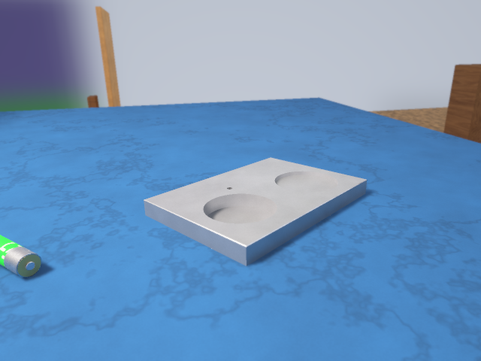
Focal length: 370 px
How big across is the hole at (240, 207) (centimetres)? 5
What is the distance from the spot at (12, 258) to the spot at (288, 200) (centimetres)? 18
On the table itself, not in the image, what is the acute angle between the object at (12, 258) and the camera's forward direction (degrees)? 56
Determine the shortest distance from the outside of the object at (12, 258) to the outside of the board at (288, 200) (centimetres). 8
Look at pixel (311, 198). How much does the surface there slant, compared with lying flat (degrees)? 0
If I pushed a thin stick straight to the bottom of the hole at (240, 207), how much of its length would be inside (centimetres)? 1
